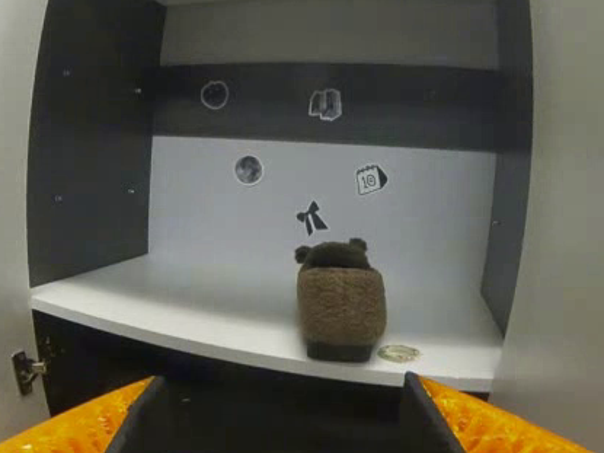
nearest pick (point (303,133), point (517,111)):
point (517,111)
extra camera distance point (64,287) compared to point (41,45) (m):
0.08
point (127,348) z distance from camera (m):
0.63
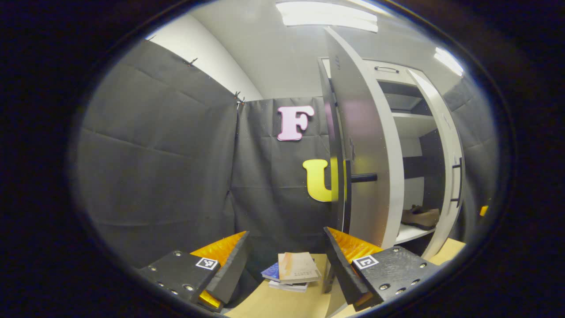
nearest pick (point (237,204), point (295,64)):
point (237,204)
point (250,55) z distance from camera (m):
1.70
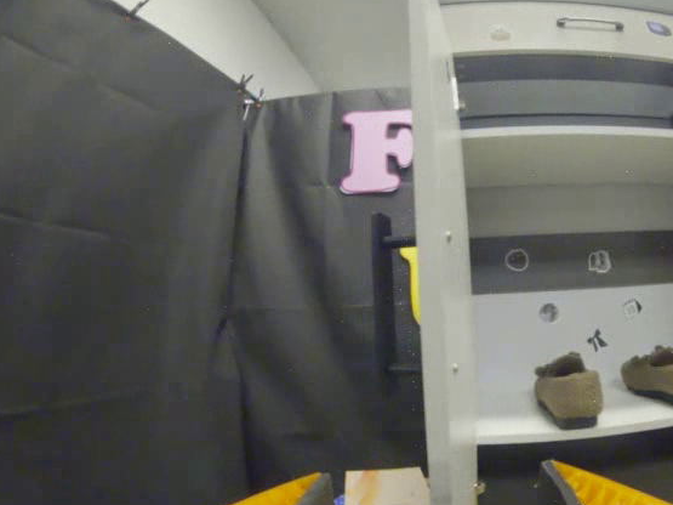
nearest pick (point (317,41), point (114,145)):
point (114,145)
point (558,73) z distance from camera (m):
0.52
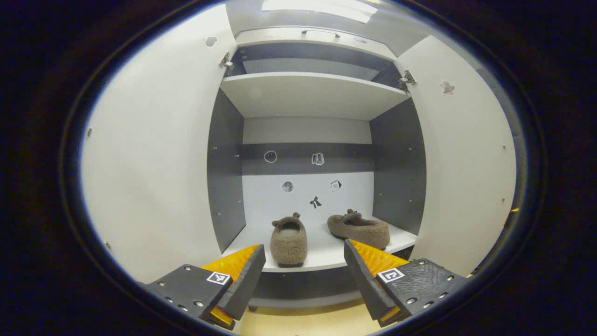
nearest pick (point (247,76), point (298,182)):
point (247,76)
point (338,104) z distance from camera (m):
0.43
